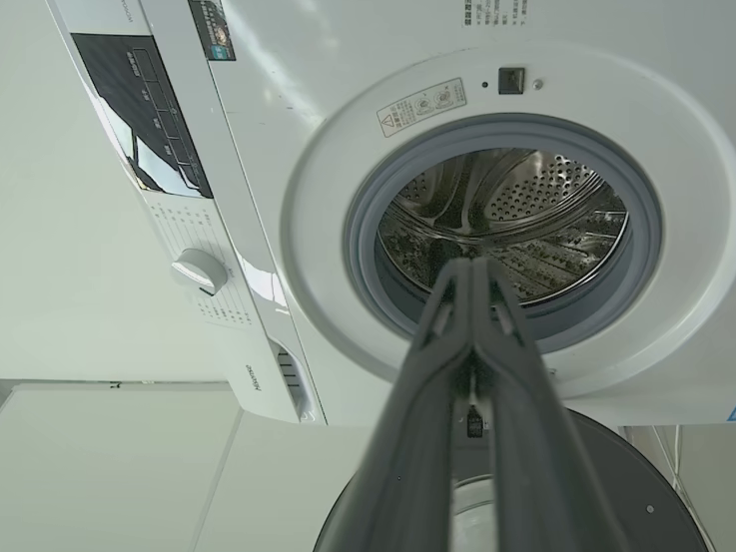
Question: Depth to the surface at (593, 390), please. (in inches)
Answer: It's about 25 inches away.

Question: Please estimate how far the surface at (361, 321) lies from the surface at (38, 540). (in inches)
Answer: It comes to 55 inches.

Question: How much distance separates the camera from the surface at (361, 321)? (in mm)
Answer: Maybe 622 millimeters.

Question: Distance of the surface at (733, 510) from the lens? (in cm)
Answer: Roughly 90 centimeters from the viewpoint.

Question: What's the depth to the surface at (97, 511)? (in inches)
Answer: It's about 60 inches away.

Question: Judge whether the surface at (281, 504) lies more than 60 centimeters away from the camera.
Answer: yes

